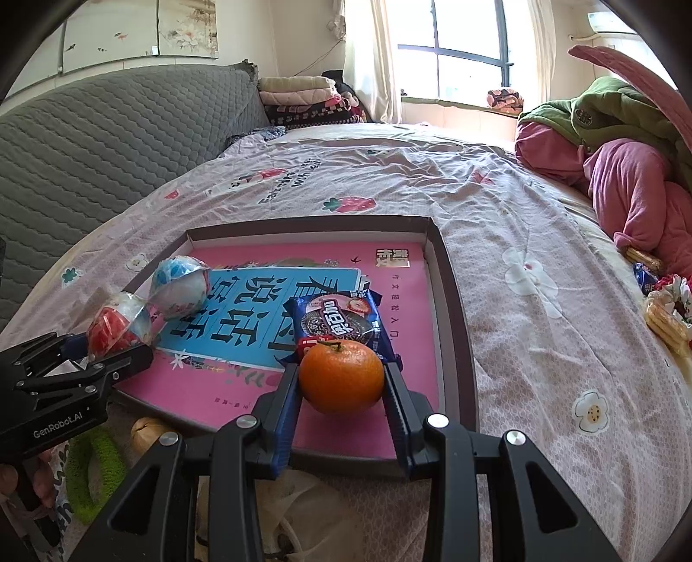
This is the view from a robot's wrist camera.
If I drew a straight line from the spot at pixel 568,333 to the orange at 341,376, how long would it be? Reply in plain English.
I get 195 millimeters.
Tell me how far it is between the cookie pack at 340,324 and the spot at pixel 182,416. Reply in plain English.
Approximately 117 millimeters.
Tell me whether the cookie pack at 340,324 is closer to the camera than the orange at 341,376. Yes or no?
No.
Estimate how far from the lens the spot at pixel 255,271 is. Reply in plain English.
I'd say 249 millimeters.
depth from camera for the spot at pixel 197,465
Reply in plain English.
Depth: 61 millimeters.
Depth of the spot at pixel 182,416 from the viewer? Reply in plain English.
About 135 millimeters from the camera.
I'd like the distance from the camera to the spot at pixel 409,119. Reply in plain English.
The camera is 2103 millimeters from the spot at pixel 409,119.
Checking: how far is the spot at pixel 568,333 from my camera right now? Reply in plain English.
Roughly 159 millimeters from the viewpoint.
